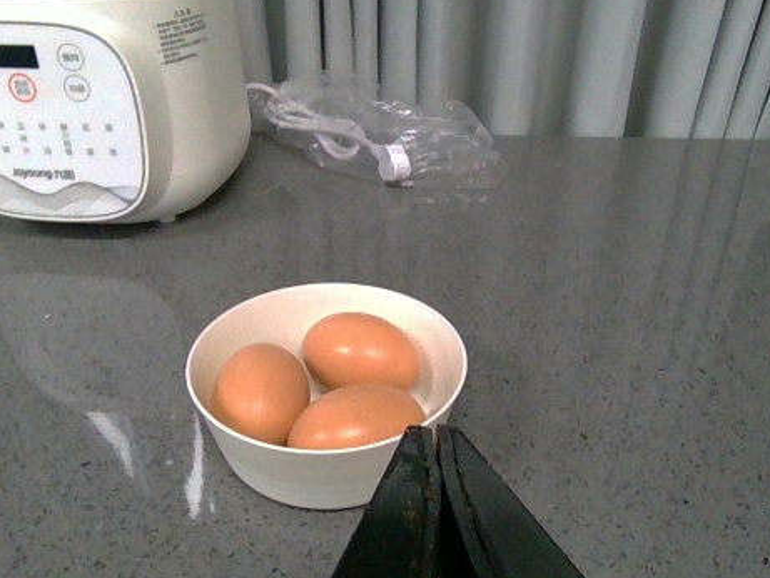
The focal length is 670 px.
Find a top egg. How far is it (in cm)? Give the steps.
Location: (351, 346)
Edges: (302, 349), (416, 352)
Size in the image = sqrt((416 - 302)^2 + (352 - 349)^2) = 114 px
Real size ≈ 5.3 cm
Distance from the camera = focal length * real size / size in the image = 670 * 5.3 / 114 = 31.1 cm
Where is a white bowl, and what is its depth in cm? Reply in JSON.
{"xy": [303, 478], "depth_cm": 24.6}
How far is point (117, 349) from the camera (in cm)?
36.5
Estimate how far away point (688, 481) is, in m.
0.280
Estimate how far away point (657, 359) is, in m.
0.356
